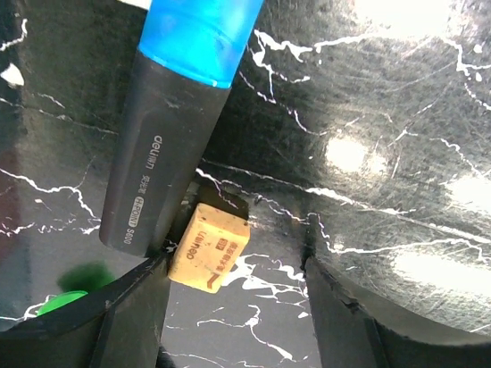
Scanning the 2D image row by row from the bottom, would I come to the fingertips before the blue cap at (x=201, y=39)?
Yes.

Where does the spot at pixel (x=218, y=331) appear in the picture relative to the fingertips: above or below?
Below.

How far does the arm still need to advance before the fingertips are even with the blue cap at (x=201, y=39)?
1cm.

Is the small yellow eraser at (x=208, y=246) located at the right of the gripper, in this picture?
No.

